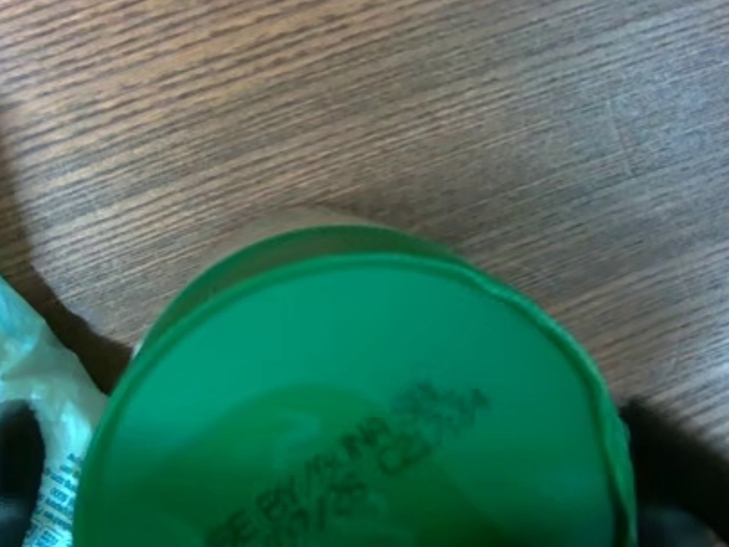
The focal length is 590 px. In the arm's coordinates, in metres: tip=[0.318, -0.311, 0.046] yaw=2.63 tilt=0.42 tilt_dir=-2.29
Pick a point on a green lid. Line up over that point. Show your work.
Green lid: at (360, 403)
Where the gripper would land: (327, 431)
Offset right in the picture ≈ 0.002 m
Offset up in the picture ≈ 0.014 m
Picture right, in the arm's axes = (cos(yaw), sin(yaw)) = (cos(2.63), sin(2.63)) = (-0.872, 0.490)
Picture up, in the arm's axes = (-sin(yaw), cos(yaw)) = (-0.490, -0.872)
Move = offset right × picture right + offset up × picture up = 0.002 × (-0.872, 0.490) + 0.014 × (-0.490, -0.872) = (-0.009, -0.011) m
Target = tip + move = (0.318, -0.311) + (-0.009, -0.011) = (0.309, -0.322) m
Length of the move = √((-0.009)² + (-0.011)²) = 0.014 m
Lined up to begin with (within 0.02 m)? 0.014 < 0.02, so yes
